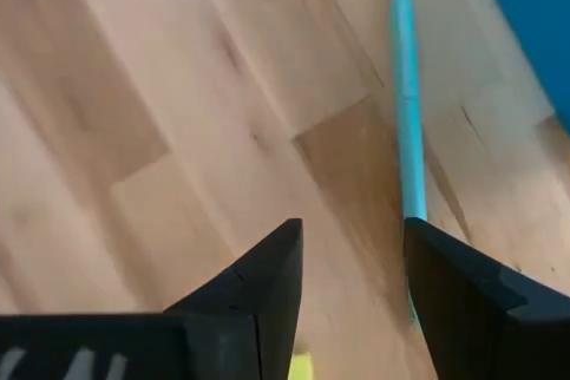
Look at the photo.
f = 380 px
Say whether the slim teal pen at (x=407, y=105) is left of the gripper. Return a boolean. False
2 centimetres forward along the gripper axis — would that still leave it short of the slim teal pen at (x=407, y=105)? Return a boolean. True
